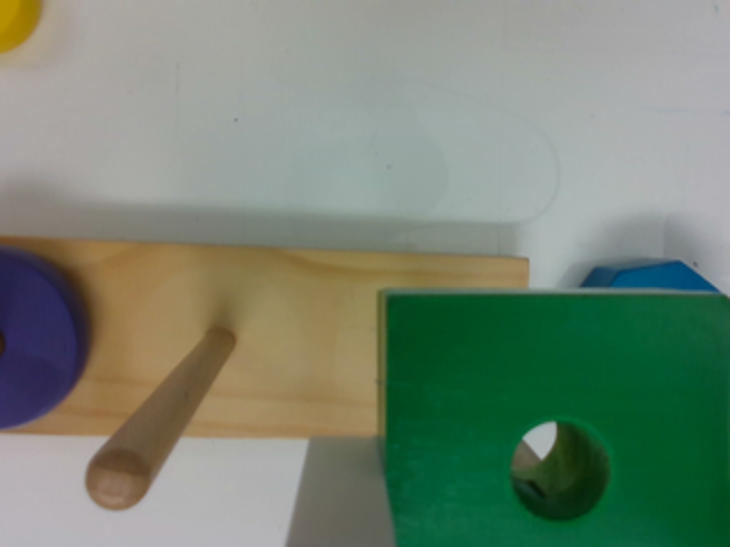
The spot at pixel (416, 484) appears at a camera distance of 11.0 cm.
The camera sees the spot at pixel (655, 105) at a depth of 33.4 cm.
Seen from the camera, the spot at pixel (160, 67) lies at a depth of 31.9 cm.
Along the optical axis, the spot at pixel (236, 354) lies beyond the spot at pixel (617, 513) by 19.6 cm.
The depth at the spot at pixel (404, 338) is 10.7 cm.
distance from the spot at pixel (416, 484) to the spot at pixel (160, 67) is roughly 26.4 cm
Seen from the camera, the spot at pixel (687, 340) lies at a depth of 11.0 cm.
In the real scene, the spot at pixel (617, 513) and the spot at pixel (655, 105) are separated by 26.9 cm, point to point.
